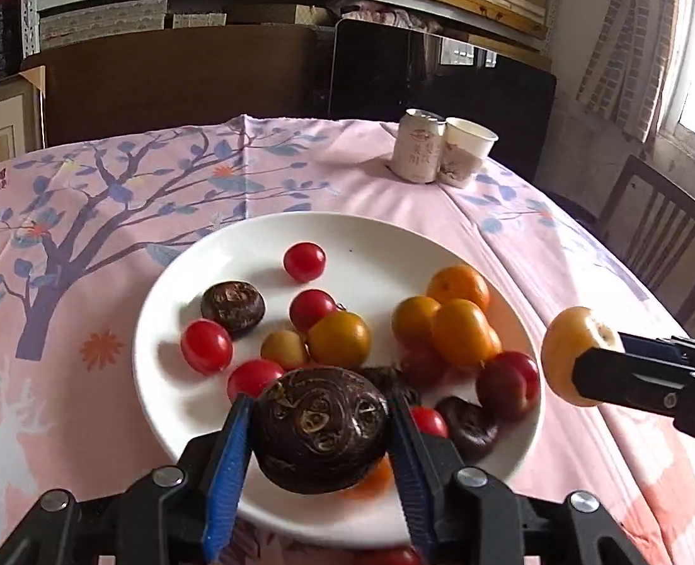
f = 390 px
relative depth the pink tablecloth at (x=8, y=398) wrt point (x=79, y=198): -183 mm
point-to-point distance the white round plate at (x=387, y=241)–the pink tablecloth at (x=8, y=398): 316 mm
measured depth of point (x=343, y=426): 104 mm
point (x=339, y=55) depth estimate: 1008 mm
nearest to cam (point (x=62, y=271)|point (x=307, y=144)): point (x=62, y=271)
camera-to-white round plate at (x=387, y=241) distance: 329 mm
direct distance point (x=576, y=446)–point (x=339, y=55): 1123 mm
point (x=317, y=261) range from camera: 285 mm
